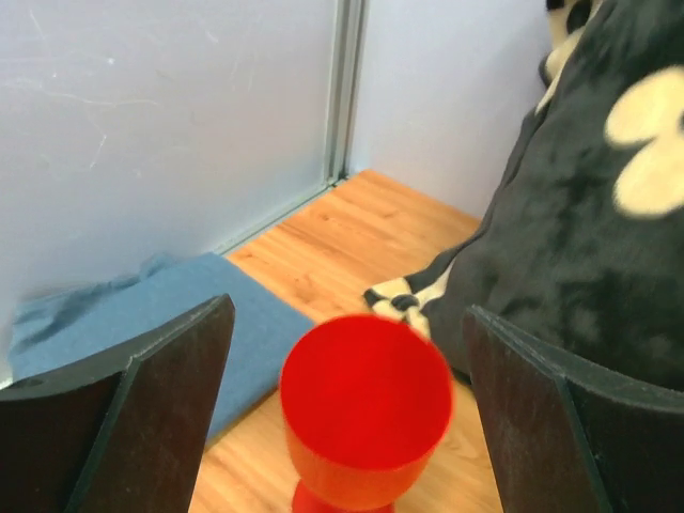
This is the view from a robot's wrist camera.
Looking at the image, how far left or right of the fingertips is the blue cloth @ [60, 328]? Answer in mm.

left: 269 millimetres

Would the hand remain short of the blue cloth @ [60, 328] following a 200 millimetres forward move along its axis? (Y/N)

N

